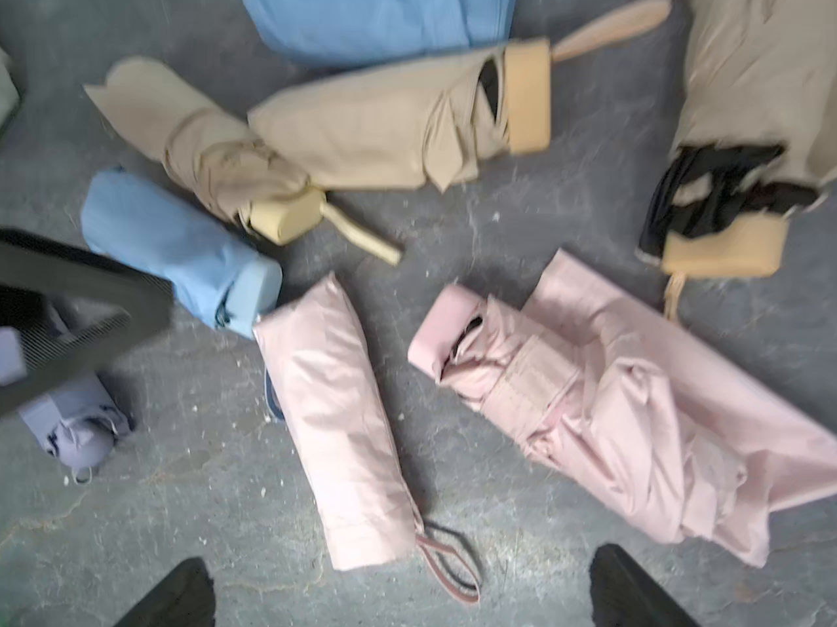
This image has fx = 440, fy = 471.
Input: Width of the umbrella at pixel [619, 401] please. (Unit: cm) No need to be exact. Digits only.
Output: 10
Input: Guess how far the beige handle at pixel [636, 17] is from the lens. (Unit: cm) No need to be exact. Digits only.
Output: 22
Input: depth of the umbrella at pixel [619, 401]
(Unit: cm) No need to be exact. Digits only.
Output: 20
